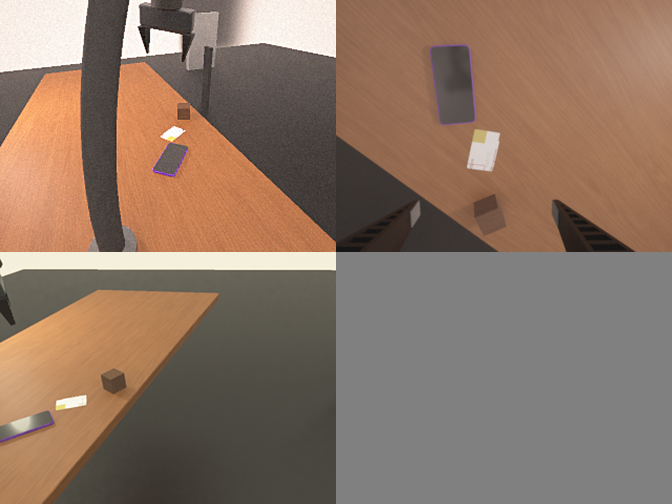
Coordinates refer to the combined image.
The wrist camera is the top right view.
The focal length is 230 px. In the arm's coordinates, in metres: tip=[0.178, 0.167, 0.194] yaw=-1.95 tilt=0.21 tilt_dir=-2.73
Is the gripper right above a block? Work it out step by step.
Block: pixel (489, 215)
Where the gripper would land: (472, 113)
Error right in the picture ~ 0.024 m
Error up in the picture ~ -0.198 m
Picture right, in the arm's axes = (cos(yaw), sin(yaw)) = (cos(-1.95), sin(-1.95)) = (-0.370, -0.929)
Picture up, in the arm's axes = (-sin(yaw), cos(yaw)) = (0.929, -0.370)
Move = error right * picture right + error up * picture up = 0.024 * (-0.370, -0.929) + (-0.198) * (0.929, -0.370) = (-0.193, 0.051) m
Target = tip + move = (0.178, 0.167) + (-0.193, 0.051) = (-0.015, 0.218) m
Distance to move = sqrt((-0.193)**2 + 0.051**2) = 0.200 m
Lined up (within 0.02 m)? 0.200 >= 0.02, so no
